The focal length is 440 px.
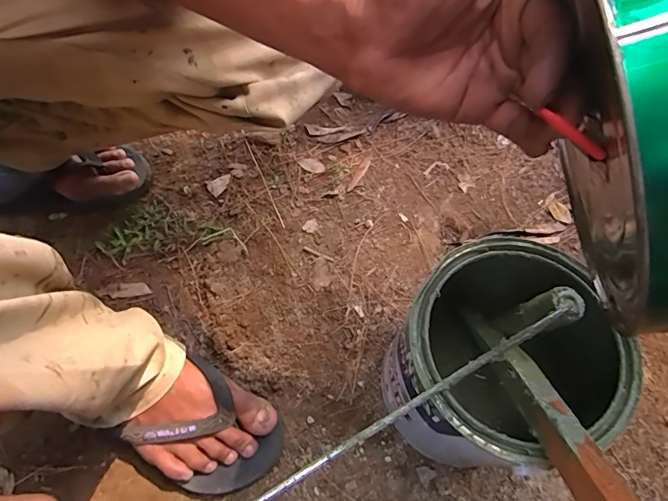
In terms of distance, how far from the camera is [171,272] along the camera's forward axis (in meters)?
0.56

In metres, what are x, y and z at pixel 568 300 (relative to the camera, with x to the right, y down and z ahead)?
(0.171, 0.036, 0.321)

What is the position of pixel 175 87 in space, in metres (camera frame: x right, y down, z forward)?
(-0.142, -0.147, 0.398)

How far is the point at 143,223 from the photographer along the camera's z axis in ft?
1.94

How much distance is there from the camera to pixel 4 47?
32.2 centimetres

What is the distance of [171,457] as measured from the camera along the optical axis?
43.1cm

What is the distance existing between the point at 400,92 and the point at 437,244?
0.37 m

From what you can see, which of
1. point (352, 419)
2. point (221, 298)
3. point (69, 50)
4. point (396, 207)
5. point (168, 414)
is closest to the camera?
point (69, 50)

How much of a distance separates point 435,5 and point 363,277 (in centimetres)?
37.7

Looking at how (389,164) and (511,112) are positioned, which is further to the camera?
(389,164)

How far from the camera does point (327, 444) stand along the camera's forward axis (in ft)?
1.54

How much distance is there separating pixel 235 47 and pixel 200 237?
0.26 metres

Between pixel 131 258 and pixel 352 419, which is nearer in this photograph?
pixel 352 419

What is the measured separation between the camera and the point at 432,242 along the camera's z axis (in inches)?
23.28

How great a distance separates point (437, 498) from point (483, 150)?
46.5cm

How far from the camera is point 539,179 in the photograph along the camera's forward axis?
634 millimetres

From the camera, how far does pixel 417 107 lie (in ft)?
0.83

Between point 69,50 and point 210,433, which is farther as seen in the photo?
point 210,433

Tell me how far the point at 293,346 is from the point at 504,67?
37.5 cm

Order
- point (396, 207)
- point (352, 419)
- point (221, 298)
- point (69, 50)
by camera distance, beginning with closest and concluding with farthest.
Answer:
point (69, 50)
point (352, 419)
point (221, 298)
point (396, 207)

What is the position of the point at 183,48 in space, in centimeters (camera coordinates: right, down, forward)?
(-13.3, -17.7, 38.9)

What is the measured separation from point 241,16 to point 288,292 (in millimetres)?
331

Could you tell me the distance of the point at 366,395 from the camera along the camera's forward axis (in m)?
0.49
